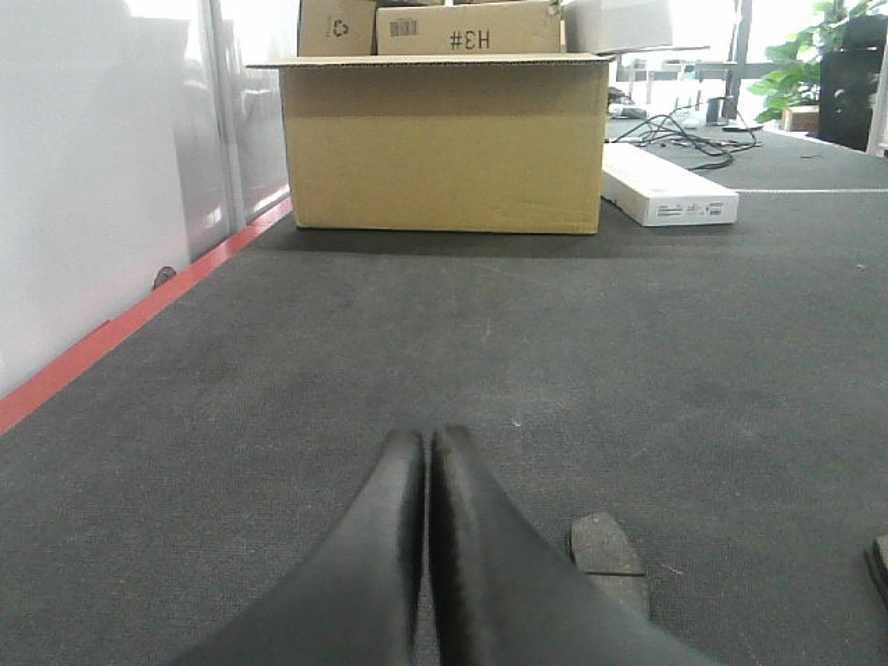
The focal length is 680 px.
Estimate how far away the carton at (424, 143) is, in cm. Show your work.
Actual size ≈ 44.2 cm
Endpoints: (286, 143), (602, 143)
Size in pixels = 602 - 286 = 316 px
Distance = focal length × actual size / size in pixels = 680 × 44.2 / 316 = 95.1 cm
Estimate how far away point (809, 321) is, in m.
0.663
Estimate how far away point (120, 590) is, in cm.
35.0
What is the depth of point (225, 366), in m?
0.594
